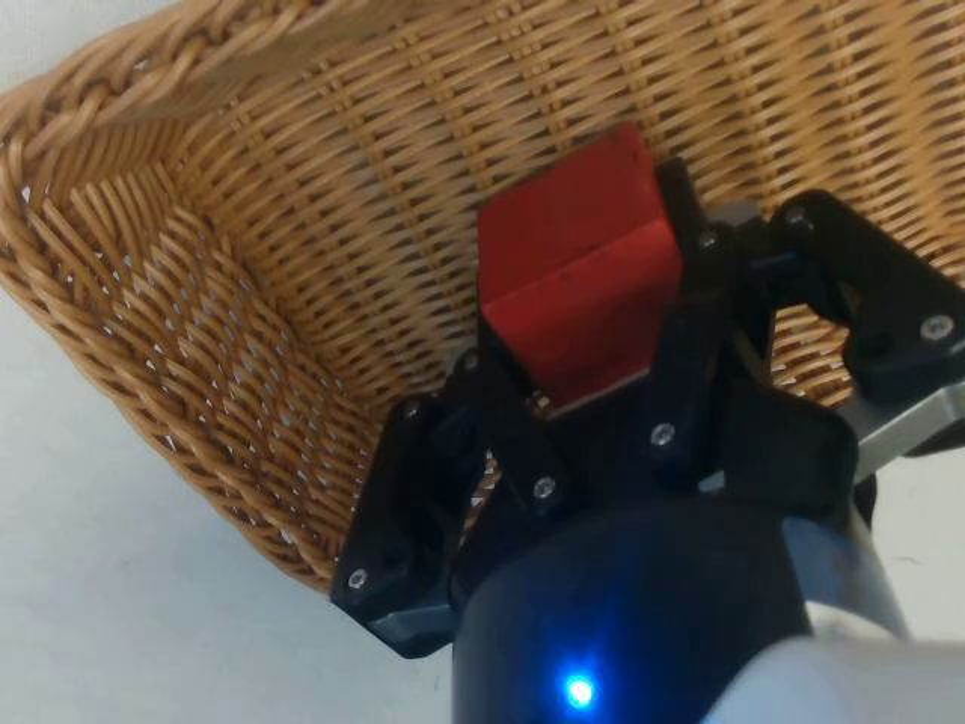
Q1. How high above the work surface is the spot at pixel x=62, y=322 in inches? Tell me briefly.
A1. Its height is 2.4 inches.

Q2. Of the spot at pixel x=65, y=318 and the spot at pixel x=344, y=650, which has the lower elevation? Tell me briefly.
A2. It's the spot at pixel x=344, y=650.

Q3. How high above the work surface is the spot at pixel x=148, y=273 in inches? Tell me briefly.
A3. Its height is 1.3 inches.

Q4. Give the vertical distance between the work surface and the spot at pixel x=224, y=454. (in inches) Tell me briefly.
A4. It's 2.3 inches up.

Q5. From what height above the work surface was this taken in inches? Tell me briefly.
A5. It's 9.8 inches up.

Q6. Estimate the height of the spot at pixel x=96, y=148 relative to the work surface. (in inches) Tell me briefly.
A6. Its height is 1.5 inches.

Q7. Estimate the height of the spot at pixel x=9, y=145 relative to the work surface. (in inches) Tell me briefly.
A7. It's 2.1 inches up.

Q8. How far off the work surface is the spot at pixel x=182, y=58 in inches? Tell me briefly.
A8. Its height is 2.1 inches.

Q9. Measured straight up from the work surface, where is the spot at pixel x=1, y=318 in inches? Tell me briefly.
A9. It's 0.0 inches up.

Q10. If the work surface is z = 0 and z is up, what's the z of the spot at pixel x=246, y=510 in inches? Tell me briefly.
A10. Its height is 2.4 inches.

